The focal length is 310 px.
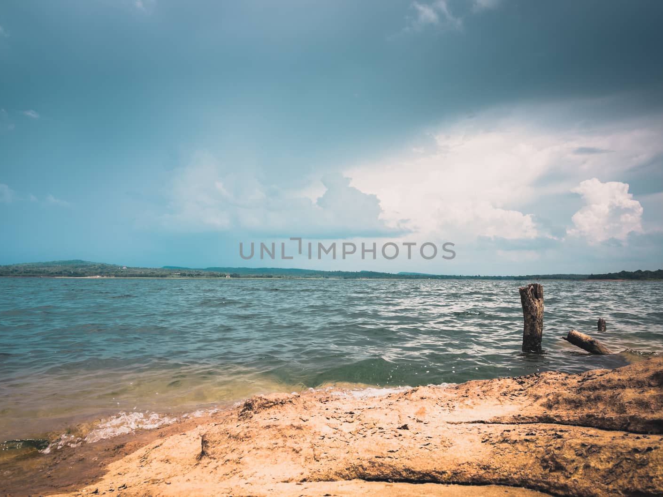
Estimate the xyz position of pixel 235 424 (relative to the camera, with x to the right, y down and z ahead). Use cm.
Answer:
(-135, 252, 444)

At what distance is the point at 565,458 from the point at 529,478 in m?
0.35

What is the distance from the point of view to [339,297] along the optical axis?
37432 millimetres

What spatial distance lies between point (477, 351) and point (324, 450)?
30.3 feet

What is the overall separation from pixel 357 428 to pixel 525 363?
8.19 metres

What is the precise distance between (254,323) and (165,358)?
7264mm

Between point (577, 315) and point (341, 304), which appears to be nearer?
point (577, 315)

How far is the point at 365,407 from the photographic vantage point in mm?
5136

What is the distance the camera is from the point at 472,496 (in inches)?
95.2

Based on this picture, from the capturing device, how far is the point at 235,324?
1790cm

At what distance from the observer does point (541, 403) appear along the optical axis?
422 centimetres

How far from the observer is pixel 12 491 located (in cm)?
434

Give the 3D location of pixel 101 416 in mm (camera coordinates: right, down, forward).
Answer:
(-4837, 3581, 6767)

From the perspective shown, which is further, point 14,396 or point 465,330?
point 465,330

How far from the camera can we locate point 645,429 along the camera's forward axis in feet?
9.49

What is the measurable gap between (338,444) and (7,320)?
82.0 feet

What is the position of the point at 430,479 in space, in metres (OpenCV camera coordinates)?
(0.91, 2.12, 2.75)

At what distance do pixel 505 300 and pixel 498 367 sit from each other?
2547cm

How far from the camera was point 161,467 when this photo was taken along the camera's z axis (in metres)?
3.96

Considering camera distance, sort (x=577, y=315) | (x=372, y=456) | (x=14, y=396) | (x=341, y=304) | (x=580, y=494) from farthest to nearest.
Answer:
1. (x=341, y=304)
2. (x=577, y=315)
3. (x=14, y=396)
4. (x=372, y=456)
5. (x=580, y=494)

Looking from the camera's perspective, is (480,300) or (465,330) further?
(480,300)

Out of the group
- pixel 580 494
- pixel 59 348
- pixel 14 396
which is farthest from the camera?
pixel 59 348

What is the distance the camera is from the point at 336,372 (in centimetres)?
924
